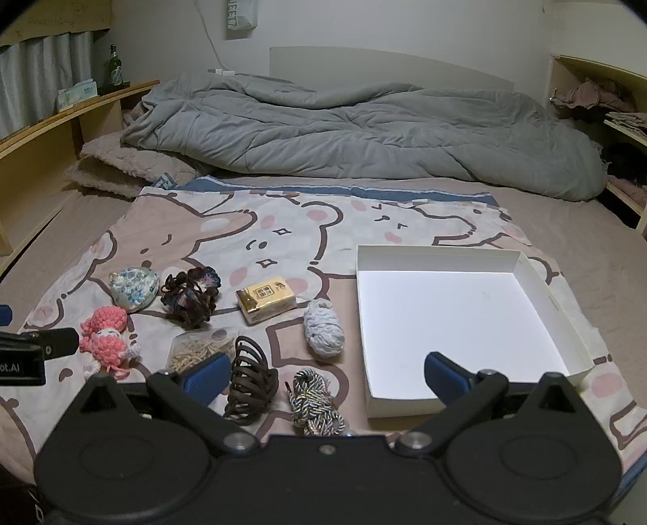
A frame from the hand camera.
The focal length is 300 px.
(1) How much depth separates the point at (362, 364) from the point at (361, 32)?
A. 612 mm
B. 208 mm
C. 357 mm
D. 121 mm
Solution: A
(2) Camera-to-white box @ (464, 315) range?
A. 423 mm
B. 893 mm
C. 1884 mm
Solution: A
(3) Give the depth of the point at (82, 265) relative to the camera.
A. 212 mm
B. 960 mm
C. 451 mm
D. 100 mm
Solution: C
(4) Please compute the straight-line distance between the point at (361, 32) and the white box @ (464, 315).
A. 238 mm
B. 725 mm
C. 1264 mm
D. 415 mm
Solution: C
